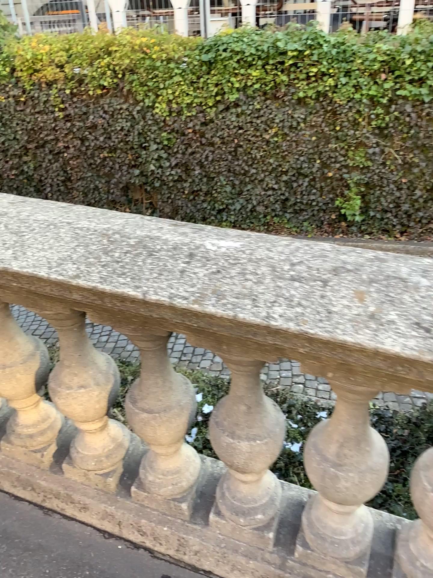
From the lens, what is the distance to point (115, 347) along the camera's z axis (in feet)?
14.5

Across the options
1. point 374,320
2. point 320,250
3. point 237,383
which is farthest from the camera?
point 237,383

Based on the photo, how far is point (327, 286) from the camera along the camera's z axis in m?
0.89

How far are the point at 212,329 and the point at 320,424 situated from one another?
16.5 inches

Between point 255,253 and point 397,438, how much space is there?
7.60 feet

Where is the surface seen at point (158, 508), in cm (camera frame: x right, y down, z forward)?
(-18, 69, 147)

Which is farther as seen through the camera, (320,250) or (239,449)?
(239,449)

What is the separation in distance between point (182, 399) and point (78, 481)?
512 millimetres

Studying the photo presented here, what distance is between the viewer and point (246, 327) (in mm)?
862

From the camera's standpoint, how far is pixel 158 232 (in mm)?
1091

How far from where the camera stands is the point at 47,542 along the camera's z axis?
61.6 inches

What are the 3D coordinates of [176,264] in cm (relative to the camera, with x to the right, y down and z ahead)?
(-8, -4, 98)

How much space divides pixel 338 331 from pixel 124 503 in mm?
1067

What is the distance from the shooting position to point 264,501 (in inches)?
54.1

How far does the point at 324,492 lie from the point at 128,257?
73 cm

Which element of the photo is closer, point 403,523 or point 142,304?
point 142,304

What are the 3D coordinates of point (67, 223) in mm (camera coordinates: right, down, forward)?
(-351, -140, 1136)

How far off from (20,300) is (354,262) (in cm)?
81

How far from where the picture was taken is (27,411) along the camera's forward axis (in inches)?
61.5

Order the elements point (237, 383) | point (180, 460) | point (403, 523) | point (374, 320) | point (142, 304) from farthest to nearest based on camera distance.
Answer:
point (180, 460), point (403, 523), point (237, 383), point (142, 304), point (374, 320)

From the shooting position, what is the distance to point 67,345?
52.7 inches

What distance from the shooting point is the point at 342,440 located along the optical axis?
1114 millimetres

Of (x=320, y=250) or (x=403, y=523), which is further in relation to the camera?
(x=403, y=523)
